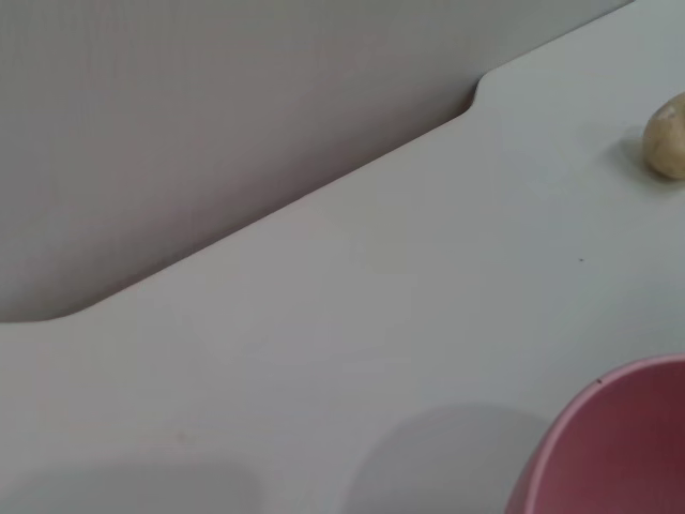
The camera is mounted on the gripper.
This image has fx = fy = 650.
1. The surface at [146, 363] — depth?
The depth is 31.9 cm.
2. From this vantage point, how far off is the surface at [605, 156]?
The camera is 46.6 cm from the surface at [605, 156].
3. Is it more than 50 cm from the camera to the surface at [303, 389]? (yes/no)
No
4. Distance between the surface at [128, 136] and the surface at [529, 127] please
Best guess: 29.4 cm.
